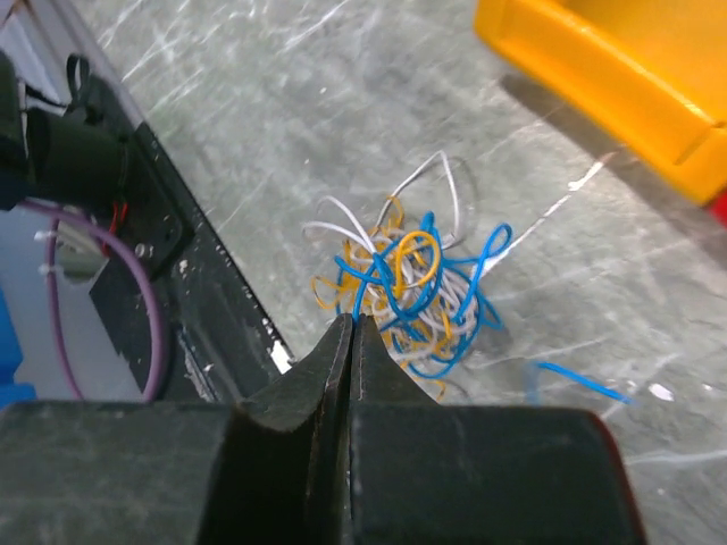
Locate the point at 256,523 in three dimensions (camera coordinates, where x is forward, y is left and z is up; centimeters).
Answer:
(4.1, 1.1, -2.4)

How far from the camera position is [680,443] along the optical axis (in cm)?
17.2

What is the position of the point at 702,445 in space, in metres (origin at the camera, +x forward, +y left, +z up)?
(0.168, -0.126, -0.067)

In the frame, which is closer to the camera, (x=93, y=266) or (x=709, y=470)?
(x=709, y=470)

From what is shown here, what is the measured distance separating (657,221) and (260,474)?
0.194 m

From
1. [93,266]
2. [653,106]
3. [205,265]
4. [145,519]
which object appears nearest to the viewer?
[145,519]

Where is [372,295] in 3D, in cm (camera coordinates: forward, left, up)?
(22.9, 0.0, -1.3)

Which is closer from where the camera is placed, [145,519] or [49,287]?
[145,519]

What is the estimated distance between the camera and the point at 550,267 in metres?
0.200

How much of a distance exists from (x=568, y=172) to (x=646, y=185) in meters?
0.032

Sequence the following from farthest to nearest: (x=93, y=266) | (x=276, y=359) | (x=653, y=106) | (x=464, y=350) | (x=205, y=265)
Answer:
1. (x=93, y=266)
2. (x=205, y=265)
3. (x=276, y=359)
4. (x=464, y=350)
5. (x=653, y=106)

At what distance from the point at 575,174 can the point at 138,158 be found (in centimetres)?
30.5

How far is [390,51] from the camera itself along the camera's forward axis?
0.251 metres

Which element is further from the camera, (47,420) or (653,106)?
(653,106)

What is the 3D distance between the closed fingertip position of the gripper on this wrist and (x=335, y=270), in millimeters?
107

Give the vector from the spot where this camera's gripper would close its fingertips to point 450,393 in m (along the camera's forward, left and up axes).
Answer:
(0.067, -0.043, -0.041)

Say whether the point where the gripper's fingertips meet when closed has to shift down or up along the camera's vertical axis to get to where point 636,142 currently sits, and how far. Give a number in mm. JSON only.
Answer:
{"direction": "up", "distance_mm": 65}

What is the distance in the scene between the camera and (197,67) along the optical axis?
0.329m

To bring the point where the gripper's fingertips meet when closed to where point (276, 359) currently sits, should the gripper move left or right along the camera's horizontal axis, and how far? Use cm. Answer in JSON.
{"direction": "left", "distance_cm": 5.2}

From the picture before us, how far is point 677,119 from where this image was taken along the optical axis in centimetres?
14.7

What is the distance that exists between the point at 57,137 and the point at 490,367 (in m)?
0.307

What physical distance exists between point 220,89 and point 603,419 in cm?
30.8

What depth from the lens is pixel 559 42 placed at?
16.9cm

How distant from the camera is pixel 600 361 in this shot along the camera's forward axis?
0.615ft

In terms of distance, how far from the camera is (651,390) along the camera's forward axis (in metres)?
0.178

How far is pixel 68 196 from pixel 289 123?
16.9 centimetres

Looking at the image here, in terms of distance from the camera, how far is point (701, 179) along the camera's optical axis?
147 millimetres
